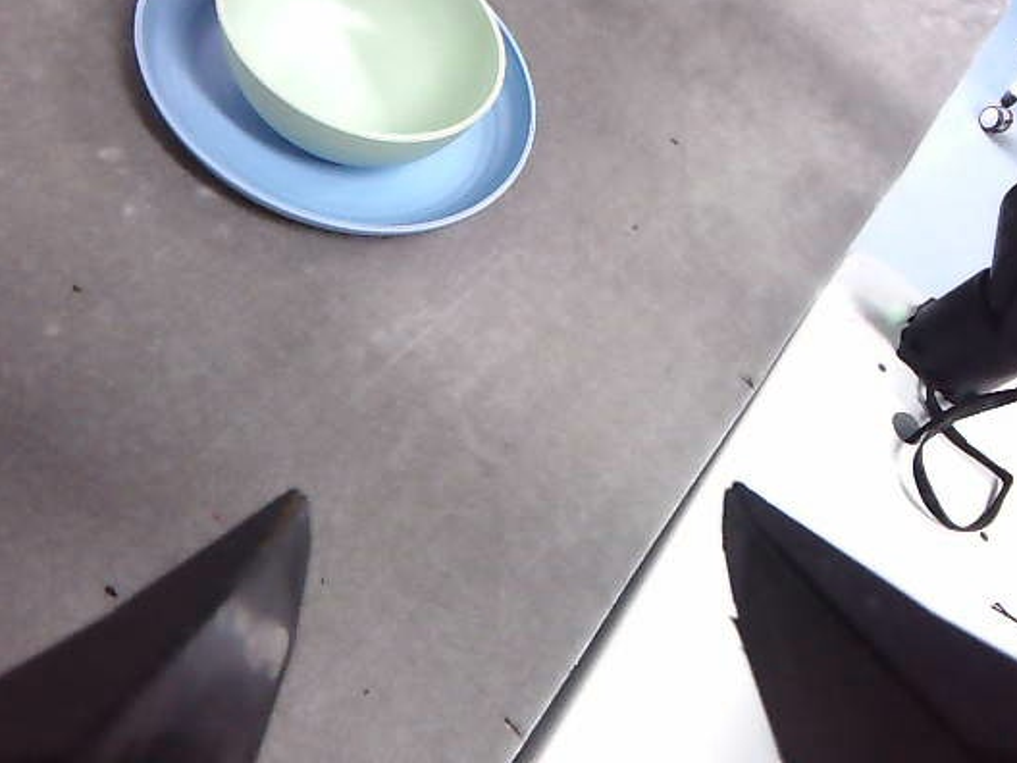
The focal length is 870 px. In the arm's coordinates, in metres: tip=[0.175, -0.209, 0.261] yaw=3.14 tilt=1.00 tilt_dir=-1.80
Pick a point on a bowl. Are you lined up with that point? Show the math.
Bowl: pixel (365, 49)
Where the gripper would land, going straight down: (298, 751)
Gap right in the image ≈ -0.014 m (measured parallel to the ground, though from here the point appears right of the landing spot)
Gap up in the image ≈ 0.340 m
Image right, in the arm's axes = (cos(yaw), sin(yaw)) = (cos(3.14), sin(3.14)) = (-1.000, 0.002)
Image up, in the arm's axes = (-sin(yaw), cos(yaw)) = (-0.002, -1.000)
Move = gap right · image right + gap up · image up = -0.014 · (-1.000, 0.002) + 0.340 · (-0.002, -1.000) = (0.013, -0.340) m
New position = tip + move = (0.175, -0.209) + (0.013, -0.340) = (0.188, -0.549) m
Length of the move = √(0.013² + (-0.340)²) = 0.340 m
Lined up (within 0.02 m)? 0.340 ≥ 0.02, so no
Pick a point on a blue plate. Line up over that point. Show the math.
Blue plate: pixel (430, 193)
Where the gripper would land, going straight down: (298, 751)
Gap right in the image ≈ 0.030 m
Gap up in the image ≈ 0.254 m
Image right, in the arm's axes = (cos(yaw), sin(yaw)) = (cos(3.14), sin(3.14)) = (-1.000, 0.002)
Image up, in the arm's axes = (-sin(yaw), cos(yaw)) = (-0.002, -1.000)
Move = gap right · image right + gap up · image up = 0.030 · (-1.000, 0.002) + 0.254 · (-0.002, -1.000) = (-0.031, -0.254) m
New position = tip + move = (0.175, -0.209) + (-0.031, -0.254) = (0.144, -0.463) m
Length of the move = √((-0.031)² + (-0.254)²) = 0.256 m
Lined up before the move (within 0.02 m)? 0.256 ≥ 0.02, so no
